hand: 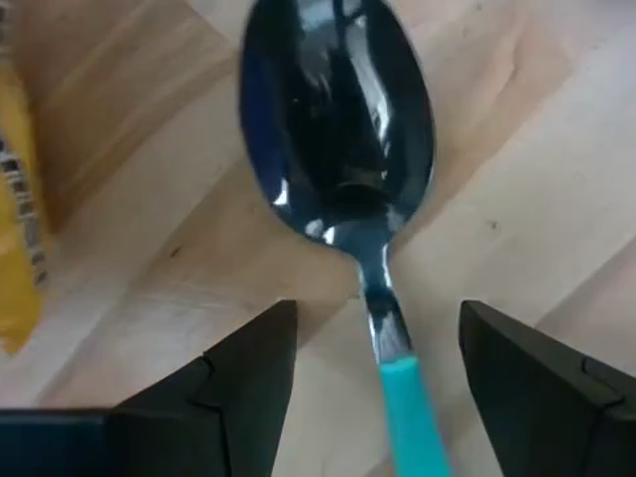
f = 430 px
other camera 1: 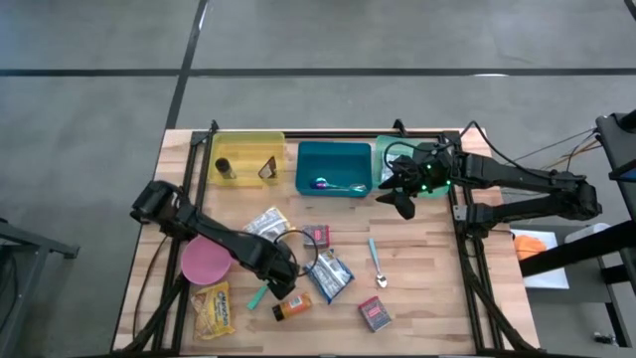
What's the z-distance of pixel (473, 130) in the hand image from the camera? ~9.6 cm.
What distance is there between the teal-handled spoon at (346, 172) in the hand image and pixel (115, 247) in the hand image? ~5.7 cm.
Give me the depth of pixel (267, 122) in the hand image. ~9.1 cm.
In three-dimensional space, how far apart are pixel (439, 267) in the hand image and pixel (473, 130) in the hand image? ~3.4 cm.
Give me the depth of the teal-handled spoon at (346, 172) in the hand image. ~9.2 cm.
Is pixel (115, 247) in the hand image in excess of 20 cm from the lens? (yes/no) No.
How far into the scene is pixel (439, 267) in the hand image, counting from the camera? ~10.7 cm.
